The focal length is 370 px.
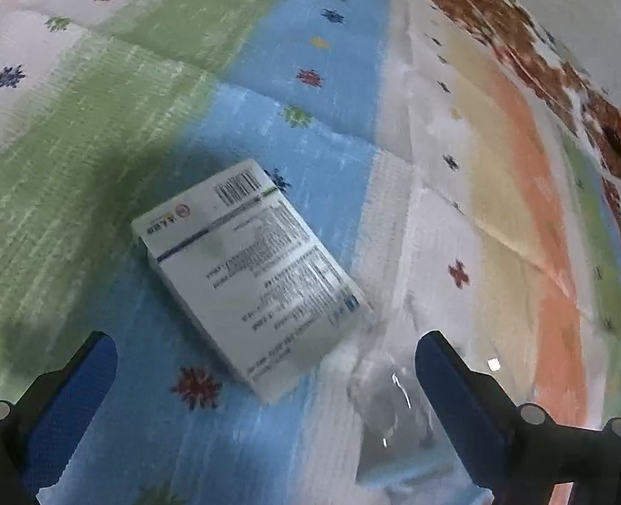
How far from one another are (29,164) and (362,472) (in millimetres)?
235

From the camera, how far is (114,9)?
20.8cm

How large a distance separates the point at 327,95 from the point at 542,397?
30.4 cm

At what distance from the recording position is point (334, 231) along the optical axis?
21.4cm

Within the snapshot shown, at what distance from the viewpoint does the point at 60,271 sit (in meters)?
0.138

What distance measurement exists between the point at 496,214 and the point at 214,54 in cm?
27.0

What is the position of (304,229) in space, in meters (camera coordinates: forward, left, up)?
(0.177, 0.003, 0.011)

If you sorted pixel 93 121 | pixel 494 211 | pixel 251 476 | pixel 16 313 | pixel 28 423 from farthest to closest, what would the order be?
1. pixel 494 211
2. pixel 93 121
3. pixel 251 476
4. pixel 16 313
5. pixel 28 423

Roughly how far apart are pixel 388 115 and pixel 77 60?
237 mm

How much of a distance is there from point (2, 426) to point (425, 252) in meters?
0.237

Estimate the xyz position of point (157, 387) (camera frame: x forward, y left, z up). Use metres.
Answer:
(0.142, 0.064, -0.059)

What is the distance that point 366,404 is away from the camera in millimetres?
183

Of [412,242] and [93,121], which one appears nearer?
[93,121]

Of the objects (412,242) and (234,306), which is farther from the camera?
(412,242)

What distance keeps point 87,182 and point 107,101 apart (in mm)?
58

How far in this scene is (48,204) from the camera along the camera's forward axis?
0.145 metres

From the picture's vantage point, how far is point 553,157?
47.3 cm

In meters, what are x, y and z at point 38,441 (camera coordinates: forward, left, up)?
(0.057, 0.057, -0.043)

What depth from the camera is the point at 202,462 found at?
13.7 centimetres

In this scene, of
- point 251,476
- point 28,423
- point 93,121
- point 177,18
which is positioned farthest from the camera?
point 177,18

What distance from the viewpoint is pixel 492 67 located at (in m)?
0.493

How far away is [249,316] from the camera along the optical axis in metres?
0.152

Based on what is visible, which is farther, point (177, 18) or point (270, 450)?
point (177, 18)
